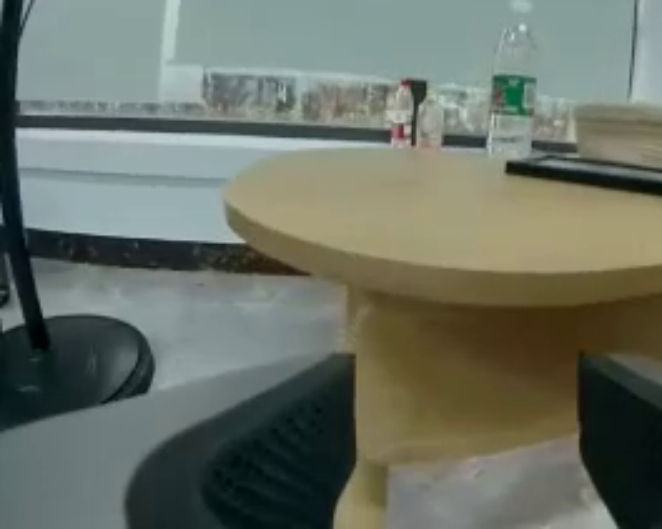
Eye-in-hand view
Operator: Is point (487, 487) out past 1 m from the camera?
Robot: no
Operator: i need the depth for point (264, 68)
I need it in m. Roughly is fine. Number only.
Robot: 1.3
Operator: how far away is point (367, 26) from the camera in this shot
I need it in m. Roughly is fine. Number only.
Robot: 1.2
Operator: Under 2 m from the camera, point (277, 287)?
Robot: yes
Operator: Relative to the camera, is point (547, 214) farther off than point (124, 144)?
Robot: no
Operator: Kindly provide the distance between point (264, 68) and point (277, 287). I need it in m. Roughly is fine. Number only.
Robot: 0.8
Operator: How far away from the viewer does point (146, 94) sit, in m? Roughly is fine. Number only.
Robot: 1.4
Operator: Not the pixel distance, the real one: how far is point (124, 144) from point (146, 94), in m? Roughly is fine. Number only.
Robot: 0.3
